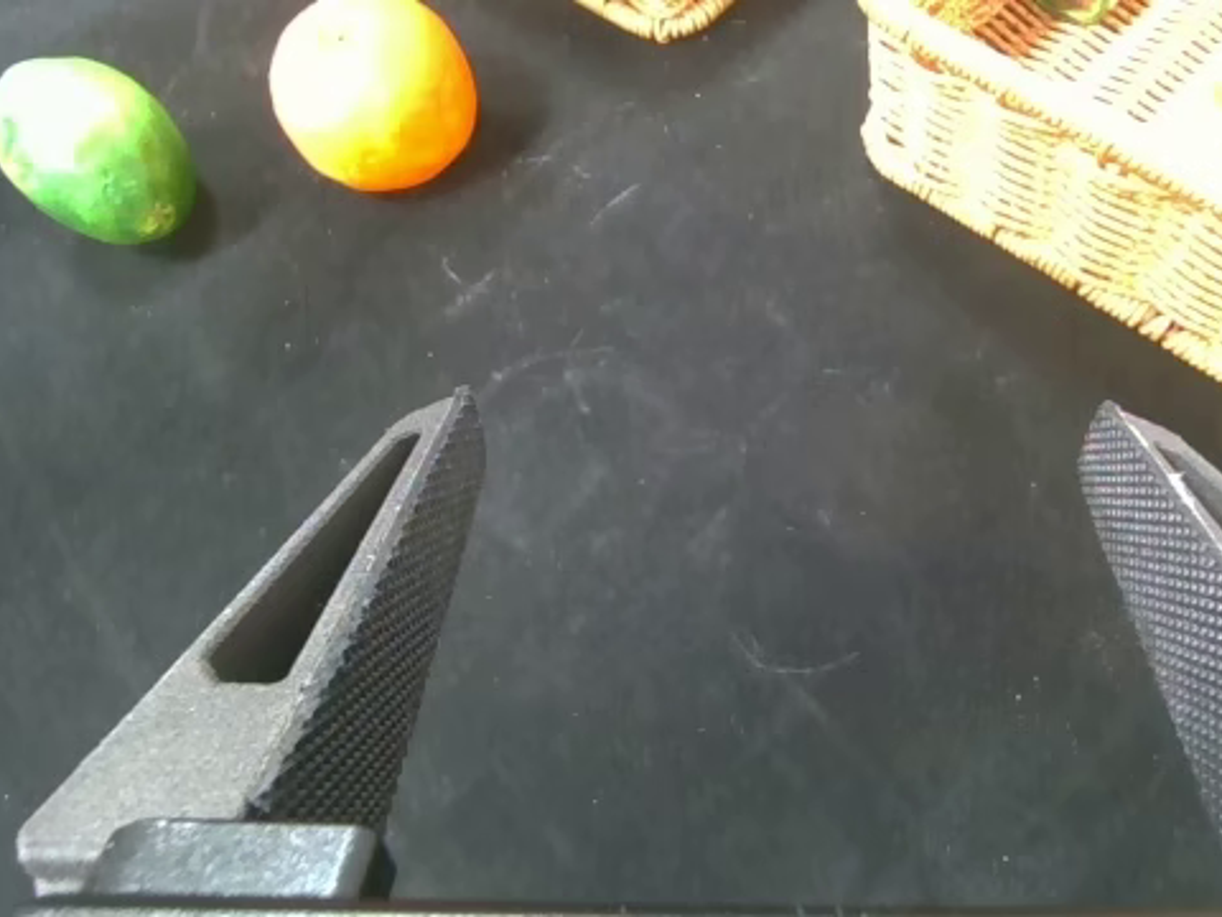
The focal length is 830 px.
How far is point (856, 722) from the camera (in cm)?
23.2
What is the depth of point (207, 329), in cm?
33.0
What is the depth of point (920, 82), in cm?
24.6
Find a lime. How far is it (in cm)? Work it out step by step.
Location: (87, 154)
Endpoints: (44, 212), (140, 84)
Size in pixels = √((140 − 44)² + (212 − 84)²) = 160 px
Actual size ≈ 6.3 cm
Distance from the camera = focal length × actual size / size in pixels = 830 × 6.3 / 160 = 32.7 cm
